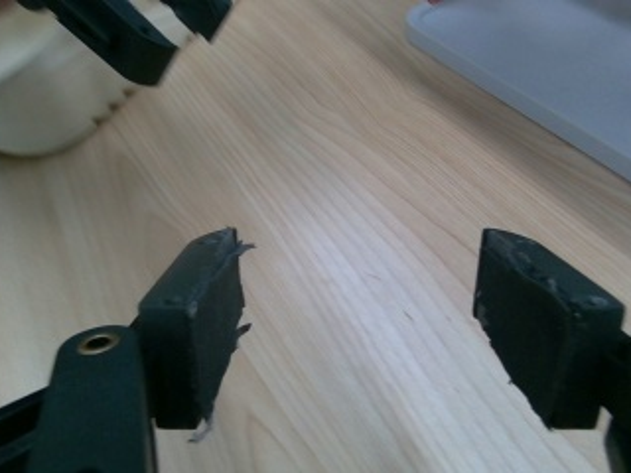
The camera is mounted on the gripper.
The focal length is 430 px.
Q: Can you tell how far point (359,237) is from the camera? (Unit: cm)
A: 21.9
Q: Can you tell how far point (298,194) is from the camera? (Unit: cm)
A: 23.9
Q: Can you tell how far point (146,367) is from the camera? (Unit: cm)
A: 7.2
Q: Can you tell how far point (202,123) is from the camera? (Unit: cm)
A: 28.3
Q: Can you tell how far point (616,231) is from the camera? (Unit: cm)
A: 20.4
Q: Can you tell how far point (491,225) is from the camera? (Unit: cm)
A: 21.4
